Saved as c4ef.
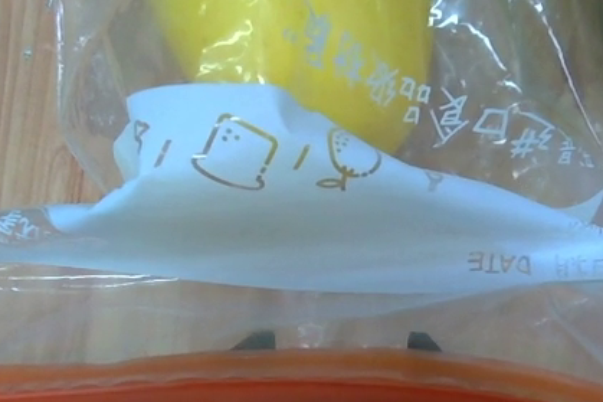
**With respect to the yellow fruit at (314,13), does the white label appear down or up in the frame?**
down

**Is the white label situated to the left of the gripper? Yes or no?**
yes

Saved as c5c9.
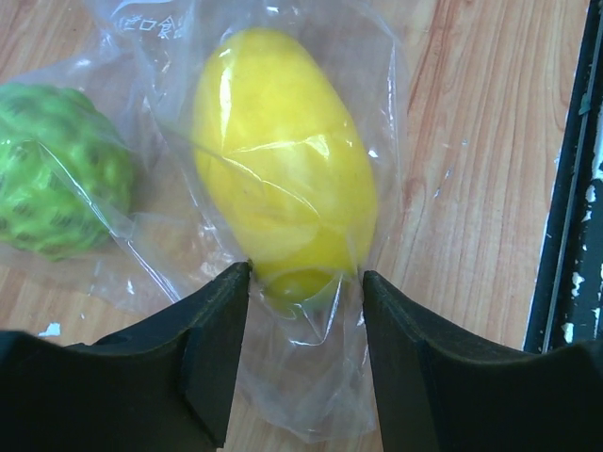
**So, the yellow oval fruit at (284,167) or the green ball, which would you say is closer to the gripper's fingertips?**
the yellow oval fruit

